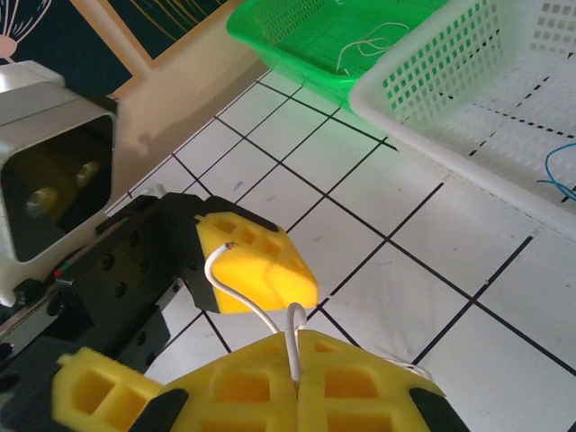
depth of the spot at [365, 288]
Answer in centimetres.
Estimated at 35.3 cm.
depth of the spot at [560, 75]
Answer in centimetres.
Estimated at 39.0 cm.
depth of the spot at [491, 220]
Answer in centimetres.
Estimated at 33.9 cm.
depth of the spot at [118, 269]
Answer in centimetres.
Estimated at 14.9 cm.
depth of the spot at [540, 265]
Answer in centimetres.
Estimated at 30.3 cm.
